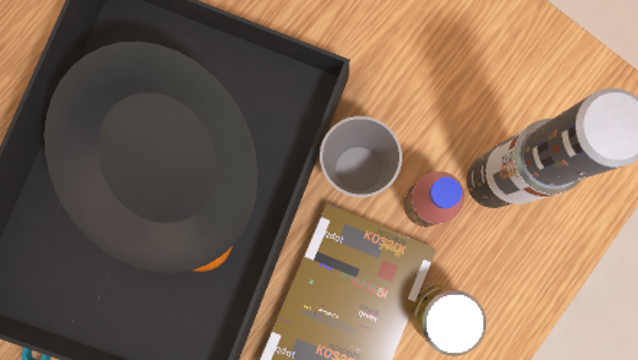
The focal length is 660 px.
the depth at the cup seen at (360, 156)? Round it.
Answer: 31 inches
camera to the surface at (612, 339) longer than camera to the plate seen at (151, 156)?
Answer: yes
I want to know how far the can seen at (589, 138) is from the camera. Round it.
Answer: 16 inches
